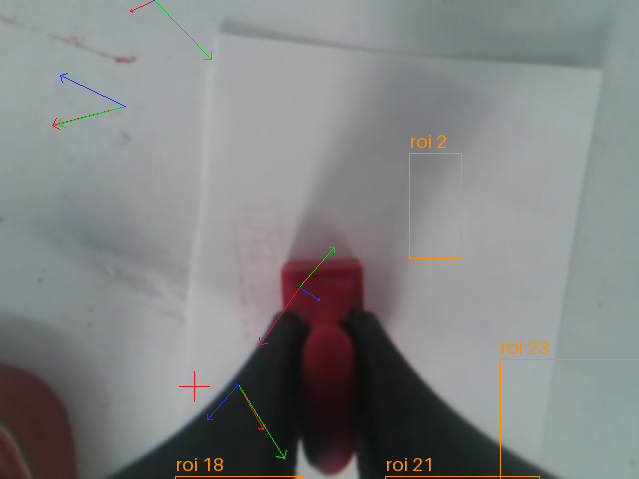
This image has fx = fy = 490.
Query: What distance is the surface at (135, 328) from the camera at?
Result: Around 13.9 centimetres.
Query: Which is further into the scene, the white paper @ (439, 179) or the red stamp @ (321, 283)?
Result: The white paper.
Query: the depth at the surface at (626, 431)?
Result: Around 14.4 centimetres.
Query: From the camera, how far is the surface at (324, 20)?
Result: Around 13.5 centimetres.
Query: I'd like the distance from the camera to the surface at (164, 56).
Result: Around 13.5 centimetres.
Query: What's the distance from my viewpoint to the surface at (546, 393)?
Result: Around 14.3 centimetres.
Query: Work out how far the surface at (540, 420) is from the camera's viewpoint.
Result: Around 14.3 centimetres.
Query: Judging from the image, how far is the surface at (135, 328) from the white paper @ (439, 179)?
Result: Around 9.5 centimetres.
